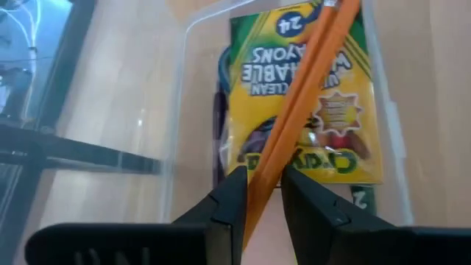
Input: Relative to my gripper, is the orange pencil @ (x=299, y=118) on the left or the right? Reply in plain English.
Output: From the hand's current position, the orange pencil @ (x=299, y=118) is to the right.
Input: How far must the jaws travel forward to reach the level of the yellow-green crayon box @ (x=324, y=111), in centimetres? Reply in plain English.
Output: The forward distance from the fingertips along the approach axis to the yellow-green crayon box @ (x=324, y=111) is 1.2 centimetres.
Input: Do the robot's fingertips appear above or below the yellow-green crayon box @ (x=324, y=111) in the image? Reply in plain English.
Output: The robot's fingertips appear below the yellow-green crayon box @ (x=324, y=111) in the image.
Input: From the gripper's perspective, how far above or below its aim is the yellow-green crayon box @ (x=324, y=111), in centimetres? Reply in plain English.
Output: In the end effector frame, the vertical misalignment between the approach axis and the yellow-green crayon box @ (x=324, y=111) is 2.7 centimetres up.
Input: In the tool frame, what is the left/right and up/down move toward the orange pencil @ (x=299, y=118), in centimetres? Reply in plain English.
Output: The alignment correction needed for the orange pencil @ (x=299, y=118) in the gripper's frame is 1.7 centimetres right and 2.6 centimetres up.
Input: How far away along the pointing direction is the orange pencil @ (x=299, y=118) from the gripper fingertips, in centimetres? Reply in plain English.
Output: The orange pencil @ (x=299, y=118) lies ahead of the gripper tips, along the gripper axis, by 0.6 centimetres.
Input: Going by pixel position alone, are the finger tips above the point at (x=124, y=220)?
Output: Yes.
